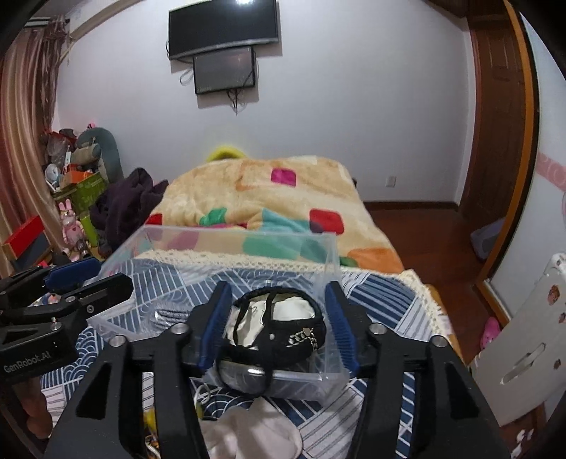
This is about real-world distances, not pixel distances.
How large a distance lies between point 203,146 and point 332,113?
36.48 inches

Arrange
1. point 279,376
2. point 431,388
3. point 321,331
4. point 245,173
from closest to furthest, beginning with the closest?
point 431,388
point 279,376
point 321,331
point 245,173

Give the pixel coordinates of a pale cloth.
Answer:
(248, 431)

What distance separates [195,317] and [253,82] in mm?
1431

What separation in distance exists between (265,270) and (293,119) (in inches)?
52.10

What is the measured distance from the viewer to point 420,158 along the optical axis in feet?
4.80

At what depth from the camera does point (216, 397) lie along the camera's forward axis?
151mm

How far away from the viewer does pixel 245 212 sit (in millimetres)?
550

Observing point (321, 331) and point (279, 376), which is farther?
point (321, 331)

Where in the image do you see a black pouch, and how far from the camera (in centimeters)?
(283, 335), 13.8 centimeters

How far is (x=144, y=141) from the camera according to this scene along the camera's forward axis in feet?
4.35

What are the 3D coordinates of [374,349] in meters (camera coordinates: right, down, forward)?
(0.036, 0.042, 0.067)

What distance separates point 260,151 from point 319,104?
1.752ft

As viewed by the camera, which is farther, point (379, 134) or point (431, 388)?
point (379, 134)

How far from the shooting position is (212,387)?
15.8 centimetres

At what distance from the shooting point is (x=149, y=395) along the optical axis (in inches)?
5.55

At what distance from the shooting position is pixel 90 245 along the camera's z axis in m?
0.78

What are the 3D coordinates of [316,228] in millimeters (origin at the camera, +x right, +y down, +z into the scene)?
(95, -14, 521)

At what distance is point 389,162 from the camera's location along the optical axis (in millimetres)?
1499
